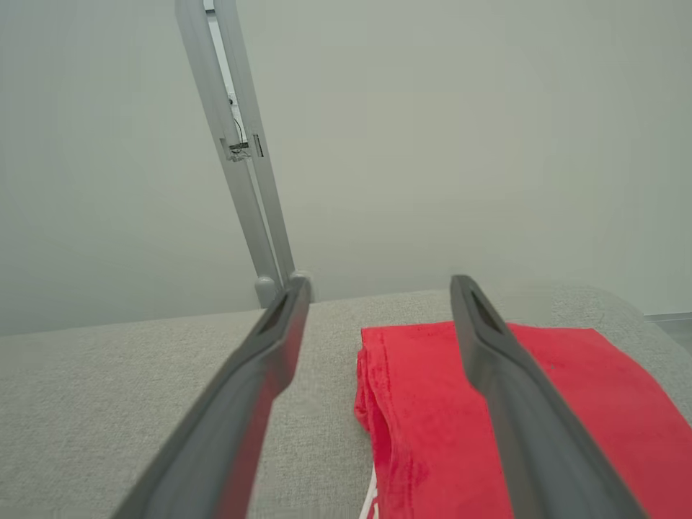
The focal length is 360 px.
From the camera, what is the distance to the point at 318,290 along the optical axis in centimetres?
73.2

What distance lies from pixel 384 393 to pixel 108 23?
60.7cm

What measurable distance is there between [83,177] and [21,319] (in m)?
0.378

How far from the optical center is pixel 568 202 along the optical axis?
63.6 cm

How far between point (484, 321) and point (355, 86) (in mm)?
532

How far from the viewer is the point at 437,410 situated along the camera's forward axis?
0.233 m

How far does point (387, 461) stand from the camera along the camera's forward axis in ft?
0.709

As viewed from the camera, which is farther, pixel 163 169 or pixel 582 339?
pixel 163 169

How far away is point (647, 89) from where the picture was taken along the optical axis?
53.1 centimetres

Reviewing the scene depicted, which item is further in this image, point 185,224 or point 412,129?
point 185,224

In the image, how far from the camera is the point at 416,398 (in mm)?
239

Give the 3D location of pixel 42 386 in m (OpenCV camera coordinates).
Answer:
(-0.285, 0.119, 0.340)

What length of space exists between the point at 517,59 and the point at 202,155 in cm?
51.7

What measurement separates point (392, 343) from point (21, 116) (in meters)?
0.667

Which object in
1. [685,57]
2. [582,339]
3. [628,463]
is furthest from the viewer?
[685,57]

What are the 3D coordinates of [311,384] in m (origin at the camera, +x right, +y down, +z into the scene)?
(-0.029, 0.106, 0.304)

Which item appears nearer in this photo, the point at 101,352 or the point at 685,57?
the point at 101,352

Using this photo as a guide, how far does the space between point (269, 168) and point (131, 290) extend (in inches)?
15.07

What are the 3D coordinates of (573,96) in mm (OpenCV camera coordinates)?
(365, -263, 543)

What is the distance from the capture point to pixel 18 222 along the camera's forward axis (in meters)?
0.640

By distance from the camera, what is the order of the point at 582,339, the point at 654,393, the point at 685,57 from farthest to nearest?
the point at 685,57 > the point at 582,339 > the point at 654,393

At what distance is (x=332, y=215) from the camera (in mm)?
651

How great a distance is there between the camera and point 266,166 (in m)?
0.604
